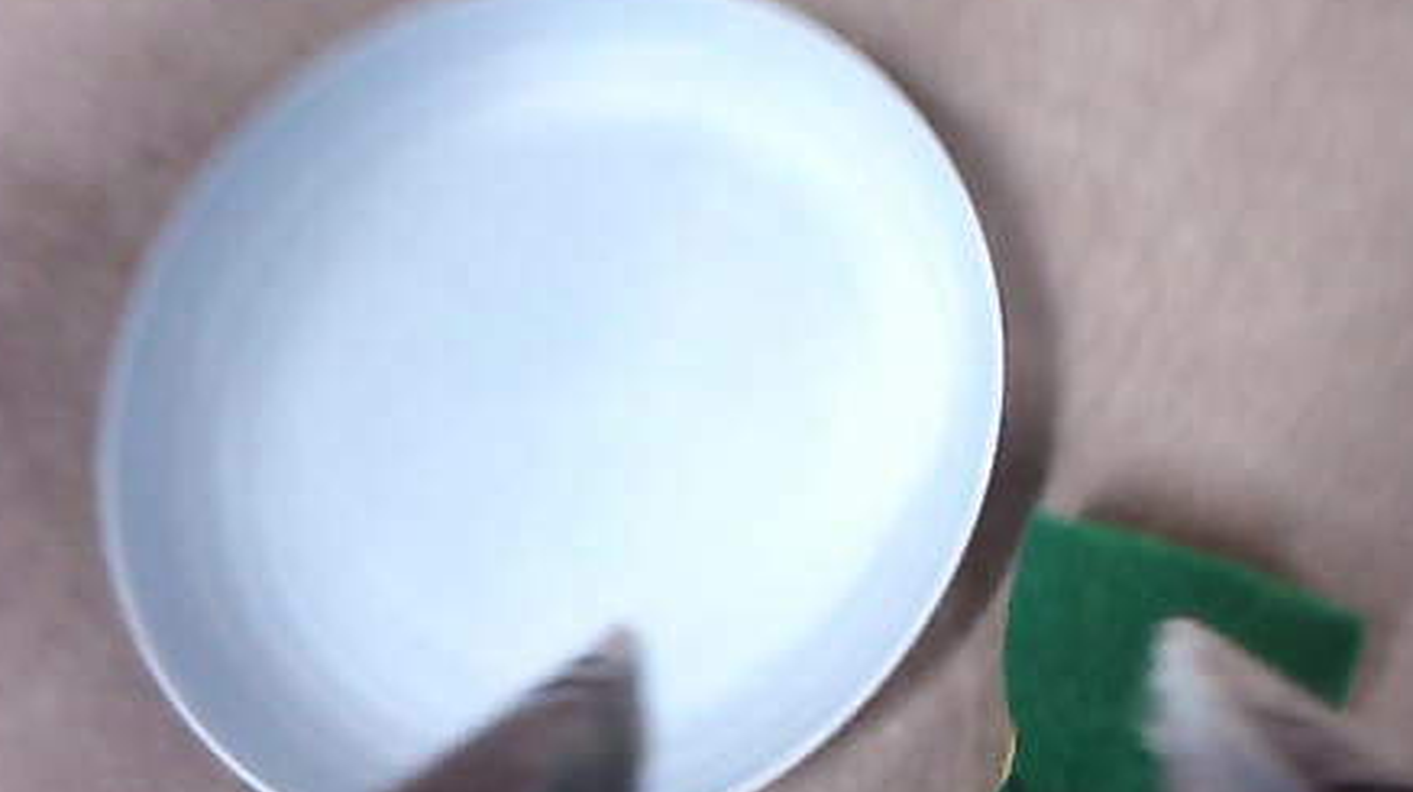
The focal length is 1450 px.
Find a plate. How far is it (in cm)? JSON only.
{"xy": [570, 318], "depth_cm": 34.0}
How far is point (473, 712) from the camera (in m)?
0.312
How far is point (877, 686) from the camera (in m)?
0.285
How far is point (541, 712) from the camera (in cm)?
11.0
